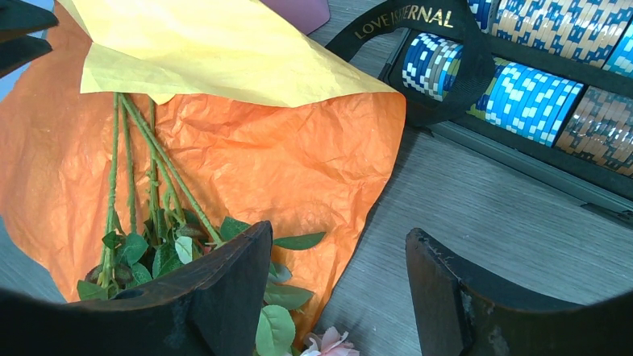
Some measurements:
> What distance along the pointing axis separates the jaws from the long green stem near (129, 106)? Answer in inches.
approximately 9.9 in
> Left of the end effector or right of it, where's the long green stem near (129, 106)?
left
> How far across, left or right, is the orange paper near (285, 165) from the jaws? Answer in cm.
5.1 cm left
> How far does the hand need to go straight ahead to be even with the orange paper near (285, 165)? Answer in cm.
approximately 14.2 cm
